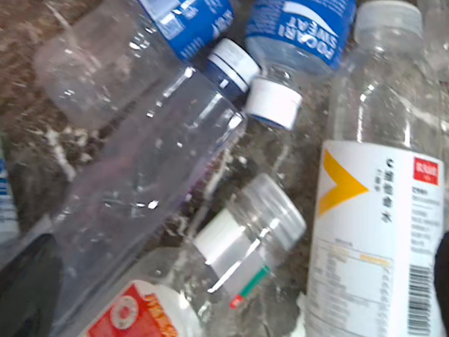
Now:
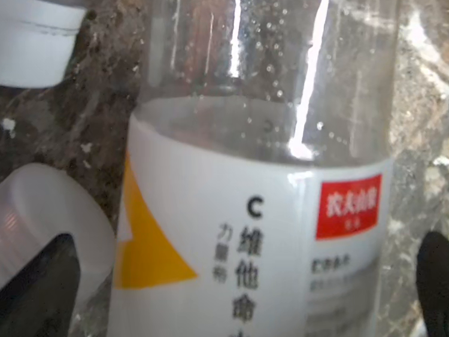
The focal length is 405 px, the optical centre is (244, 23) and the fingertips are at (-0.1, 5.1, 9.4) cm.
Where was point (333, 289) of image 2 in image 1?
[422, 203]
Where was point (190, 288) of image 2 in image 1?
[365, 195]
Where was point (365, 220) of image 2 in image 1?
[432, 179]
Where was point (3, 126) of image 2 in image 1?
[240, 161]
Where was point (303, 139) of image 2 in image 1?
[404, 144]
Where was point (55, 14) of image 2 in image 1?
[292, 95]
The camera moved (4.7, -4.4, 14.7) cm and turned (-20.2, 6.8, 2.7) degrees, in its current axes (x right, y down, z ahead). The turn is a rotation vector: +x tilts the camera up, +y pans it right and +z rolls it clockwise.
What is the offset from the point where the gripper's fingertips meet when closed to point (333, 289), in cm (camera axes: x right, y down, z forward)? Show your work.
In image 1: (422, 203)
Lens distortion: small
With the camera's turn undone = (422, 203) rotated by (20.2, -6.8, -2.7) degrees = (359, 39)
Shift in y = 39 - 289 = -250 px
Pixels from centre = 39 - 23 = 16 px
Depth = (focal length × move down - pixels from centre × move ahead) / shift = (405 × (-4.4) - 16 × 14.7) / (-250) = (-1782 - 235.2) / (-250) = -2017.2 / (-250) = 8.1 cm
Right of the camera ≈ 1.8 cm
Down from the camera ≈ 5.0 cm
From the fingertips = (right, down, depth) - fingertips = (1.8, 5.0, 8.1) - (-0.1, 5.1, 9.4) = (1.9, -0.1, -1.3) cm
Would the fingertips close on that exact spot? yes
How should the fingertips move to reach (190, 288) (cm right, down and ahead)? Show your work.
In image 1: (365, 195)
Lens distortion: small
With the camera's turn undone = (365, 195) rotated by (20.2, -6.8, -2.7) degrees = (311, 36)
Shift in y = 36 - 288 = -252 px
Pixels from centre = 36 - 23 = 13 px
Depth = (focal length × move down - pixels from centre × move ahead) / shift = (405 × (-4.4) - 13 × 14.7) / (-252) = (-1782 - 191.1) / (-252) = -1973.1 / (-252) = 7.8 cm
Right of the camera ≈ -1.0 cm
Down from the camera ≈ 4.8 cm
From the fingertips = (right, down, depth) - fingertips = (-1.0, 4.8, 7.8) - (-0.1, 5.1, 9.4) = (-0.9, -0.3, -1.6) cm
Would the fingertips close on that exact spot? yes
